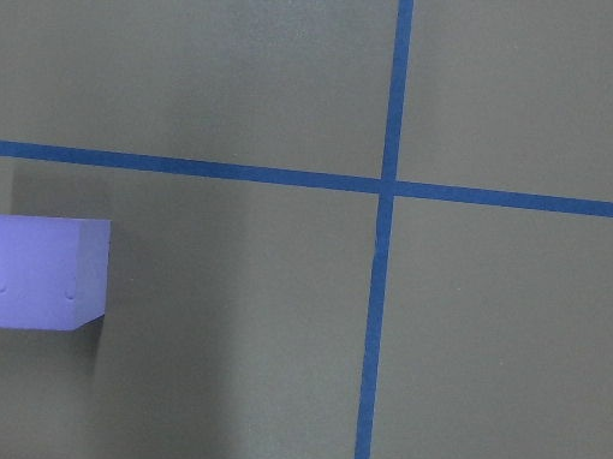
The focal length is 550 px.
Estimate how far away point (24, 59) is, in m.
0.37
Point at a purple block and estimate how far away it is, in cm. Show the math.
Pixel: (31, 272)
Opposite edges: (31, 330), (37, 217)
Size in pixels = sqrt((37 - 31)^2 + (330 - 217)^2) = 113 px
Actual size ≈ 6.1 cm
Depth = focal length * actual size / size in pixels = 550 * 6.1 / 113 = 29.7 cm
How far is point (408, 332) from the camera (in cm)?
36.4
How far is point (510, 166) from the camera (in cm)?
37.2
